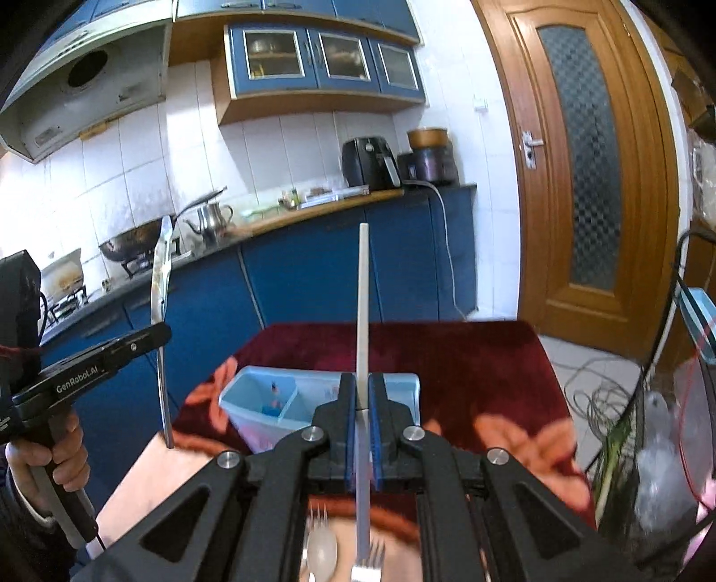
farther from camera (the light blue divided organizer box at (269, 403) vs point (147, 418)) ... point (147, 418)
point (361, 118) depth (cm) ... 135.0
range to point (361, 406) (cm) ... 11.8
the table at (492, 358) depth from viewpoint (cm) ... 37.4
